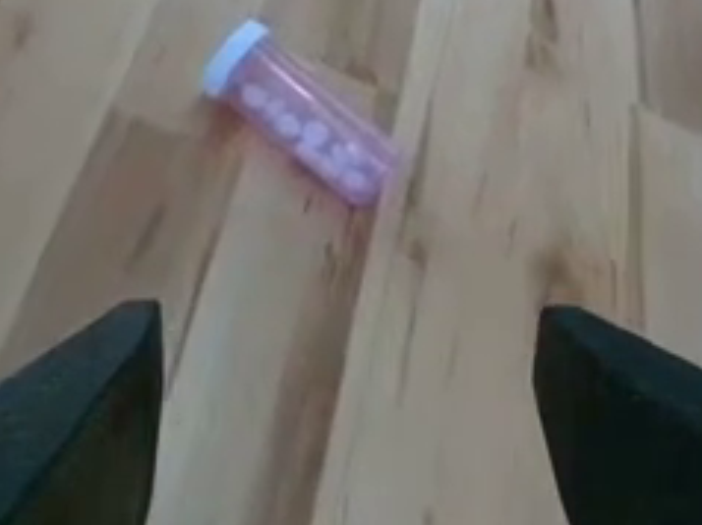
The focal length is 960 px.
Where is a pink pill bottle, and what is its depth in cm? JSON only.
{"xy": [302, 122], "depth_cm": 29.5}
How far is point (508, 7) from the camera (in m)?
0.370
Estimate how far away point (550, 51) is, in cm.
36.3
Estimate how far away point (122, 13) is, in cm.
30.9
